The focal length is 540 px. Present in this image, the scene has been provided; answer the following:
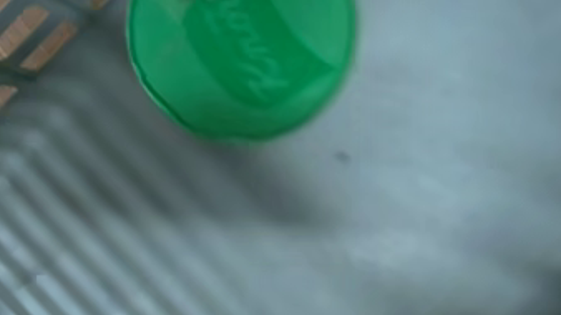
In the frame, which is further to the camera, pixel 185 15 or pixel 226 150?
pixel 226 150

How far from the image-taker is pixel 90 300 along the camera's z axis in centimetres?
24.7

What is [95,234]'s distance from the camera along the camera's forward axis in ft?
0.801

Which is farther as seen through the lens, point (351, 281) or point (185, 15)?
point (351, 281)

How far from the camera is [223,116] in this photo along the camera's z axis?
0.156m

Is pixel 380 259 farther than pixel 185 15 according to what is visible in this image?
Yes

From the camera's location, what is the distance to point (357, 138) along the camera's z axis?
0.238 meters

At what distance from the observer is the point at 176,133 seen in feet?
0.786

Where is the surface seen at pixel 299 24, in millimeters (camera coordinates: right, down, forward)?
(5, -38, 152)

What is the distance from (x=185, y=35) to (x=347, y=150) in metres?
0.108

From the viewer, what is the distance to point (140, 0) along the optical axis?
0.494 ft

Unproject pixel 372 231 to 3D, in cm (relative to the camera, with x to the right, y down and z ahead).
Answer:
(4.0, 3.3, 24.1)

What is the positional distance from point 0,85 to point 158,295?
114mm

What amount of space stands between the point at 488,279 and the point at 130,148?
0.554ft

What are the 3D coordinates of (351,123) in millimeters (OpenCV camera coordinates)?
(30, -15, 238)

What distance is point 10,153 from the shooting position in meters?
0.240

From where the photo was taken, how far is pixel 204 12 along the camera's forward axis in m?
0.152

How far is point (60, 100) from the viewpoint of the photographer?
0.237m

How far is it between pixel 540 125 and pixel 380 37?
0.077 metres

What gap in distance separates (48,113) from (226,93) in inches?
4.80

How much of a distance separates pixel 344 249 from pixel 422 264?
3.5cm
